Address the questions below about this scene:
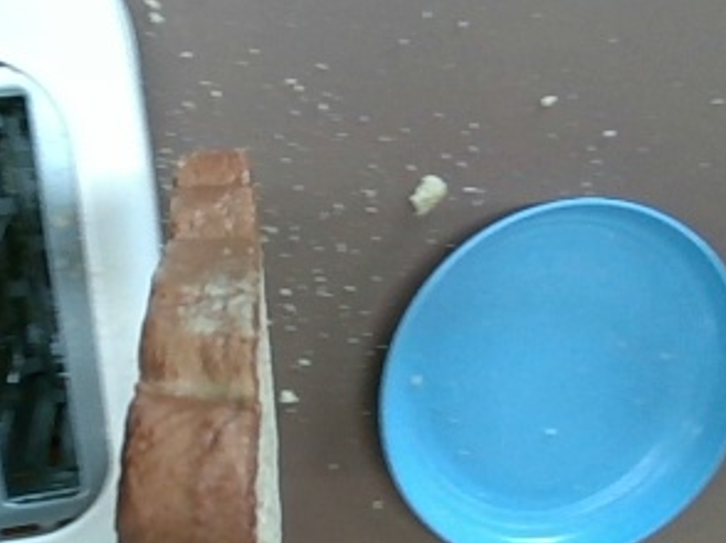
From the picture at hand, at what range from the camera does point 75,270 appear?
11.00 inches

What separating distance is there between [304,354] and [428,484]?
9.6 cm

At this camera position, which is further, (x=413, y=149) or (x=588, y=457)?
(x=588, y=457)

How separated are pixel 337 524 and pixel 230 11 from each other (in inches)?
10.43

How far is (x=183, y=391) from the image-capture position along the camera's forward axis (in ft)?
0.391

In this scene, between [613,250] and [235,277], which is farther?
[613,250]

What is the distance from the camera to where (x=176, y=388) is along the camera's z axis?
0.392ft

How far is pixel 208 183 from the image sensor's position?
0.554 ft

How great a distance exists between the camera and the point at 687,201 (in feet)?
1.681

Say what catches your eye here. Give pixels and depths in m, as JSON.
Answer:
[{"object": "toaster", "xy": [58, 18], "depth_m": 0.263}]

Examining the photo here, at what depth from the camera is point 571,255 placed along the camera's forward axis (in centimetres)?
49.1

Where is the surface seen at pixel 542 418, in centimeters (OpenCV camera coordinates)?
(9.3, 7.8, 51.3)

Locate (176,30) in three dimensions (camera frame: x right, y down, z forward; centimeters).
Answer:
(-8.4, -10.8, 42.6)

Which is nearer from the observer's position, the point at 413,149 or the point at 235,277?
the point at 235,277

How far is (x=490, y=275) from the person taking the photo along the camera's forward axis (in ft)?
1.576

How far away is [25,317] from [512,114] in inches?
10.72

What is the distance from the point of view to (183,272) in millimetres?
137

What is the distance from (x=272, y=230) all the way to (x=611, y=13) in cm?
19.5
